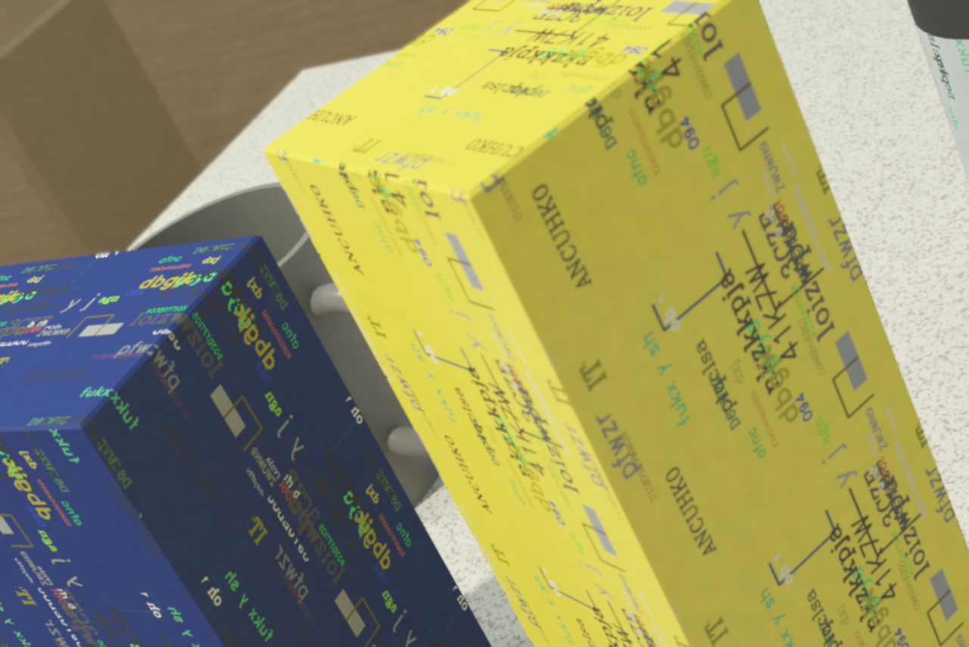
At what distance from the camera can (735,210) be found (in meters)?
0.30

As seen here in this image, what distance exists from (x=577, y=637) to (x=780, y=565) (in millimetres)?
51

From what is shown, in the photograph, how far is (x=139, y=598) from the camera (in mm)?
394

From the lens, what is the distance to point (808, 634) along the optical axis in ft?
1.07

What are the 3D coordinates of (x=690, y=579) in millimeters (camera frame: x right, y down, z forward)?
(35, 43, 306)

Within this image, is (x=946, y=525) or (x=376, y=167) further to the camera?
(x=946, y=525)

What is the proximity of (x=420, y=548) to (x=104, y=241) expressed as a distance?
270.4 centimetres

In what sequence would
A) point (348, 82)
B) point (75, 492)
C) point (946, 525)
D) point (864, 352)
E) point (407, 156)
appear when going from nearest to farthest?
point (407, 156) < point (864, 352) < point (946, 525) < point (75, 492) < point (348, 82)

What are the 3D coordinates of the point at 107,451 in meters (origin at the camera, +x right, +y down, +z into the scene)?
(-0.076, 0.026, 0.367)

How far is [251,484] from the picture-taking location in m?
0.40

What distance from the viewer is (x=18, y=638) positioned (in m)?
0.43

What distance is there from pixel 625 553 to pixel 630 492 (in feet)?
0.05

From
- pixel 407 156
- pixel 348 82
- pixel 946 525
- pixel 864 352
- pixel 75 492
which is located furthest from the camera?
pixel 348 82

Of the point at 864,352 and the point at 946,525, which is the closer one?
the point at 864,352

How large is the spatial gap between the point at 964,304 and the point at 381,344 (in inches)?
11.47

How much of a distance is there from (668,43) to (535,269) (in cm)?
4.1

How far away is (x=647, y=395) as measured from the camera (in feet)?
0.96

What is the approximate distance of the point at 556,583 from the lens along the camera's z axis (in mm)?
341

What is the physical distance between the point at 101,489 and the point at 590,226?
14.1 centimetres

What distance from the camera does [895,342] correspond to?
57.1 cm

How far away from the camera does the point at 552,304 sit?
279 millimetres

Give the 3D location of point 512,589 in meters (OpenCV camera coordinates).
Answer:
(0.005, 0.053, 0.364)

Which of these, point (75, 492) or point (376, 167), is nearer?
point (376, 167)
